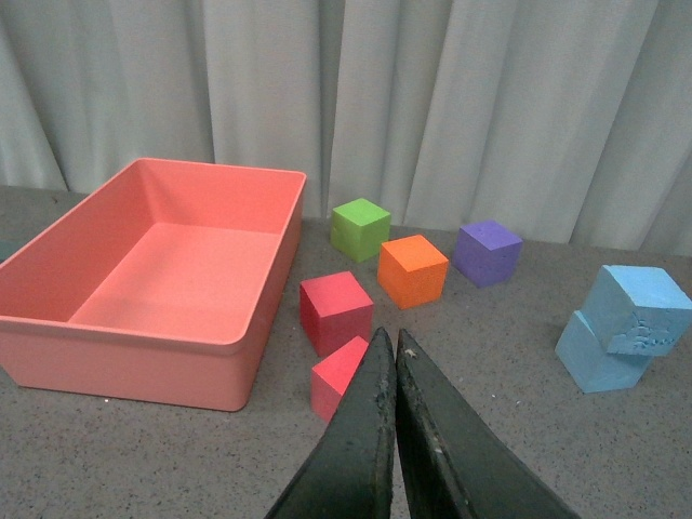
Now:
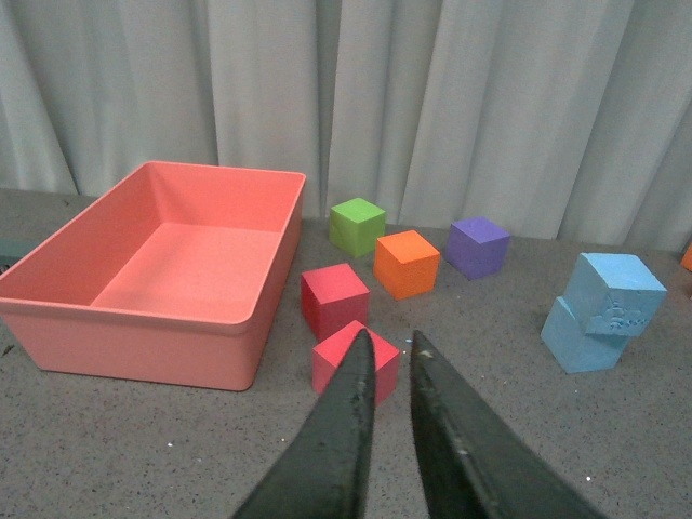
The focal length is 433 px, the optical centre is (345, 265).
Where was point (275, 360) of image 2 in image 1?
[271, 376]
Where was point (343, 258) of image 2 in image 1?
[345, 263]
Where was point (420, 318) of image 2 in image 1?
[426, 330]
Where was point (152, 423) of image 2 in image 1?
[138, 447]
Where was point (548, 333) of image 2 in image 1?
[564, 348]
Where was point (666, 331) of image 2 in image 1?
[688, 346]
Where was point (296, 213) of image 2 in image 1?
[296, 214]
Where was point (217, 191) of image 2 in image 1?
[213, 191]
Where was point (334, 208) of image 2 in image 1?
[336, 209]
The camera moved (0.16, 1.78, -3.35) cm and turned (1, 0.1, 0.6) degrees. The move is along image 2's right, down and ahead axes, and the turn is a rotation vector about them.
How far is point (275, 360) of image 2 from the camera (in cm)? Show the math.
In image 1: (271, 376)
Lens distortion: small
Without the rotation = (271, 376) rotated by (-1, -0.1, -0.6) degrees = (271, 385)
Parallax in y = 385 - 360 = 25 px
Pixels from centre = 385 - 265 = 120 px
Depth = (focal length * move down - pixels from centre * move ahead) / parallax = (433 * 1.78 - 120 * (-3.35)) / 25 = (770.74 - (-402)) / 25 = 1172.74 / 25 = 46.9 cm
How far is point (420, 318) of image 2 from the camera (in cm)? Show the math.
In image 1: (426, 330)
Lens distortion: small
Without the rotation = (426, 330) rotated by (-1, -0.1, -0.6) degrees = (426, 337)
Parallax in y = 337 - 318 = 19 px
Pixels from centre = 337 - 265 = 72 px
Depth = (focal length * move down - pixels from centre * move ahead) / parallax = (433 * 1.78 - 72 * (-3.35)) / 19 = (770.74 - (-241.2)) / 19 = 1011.94 / 19 = 53.3 cm
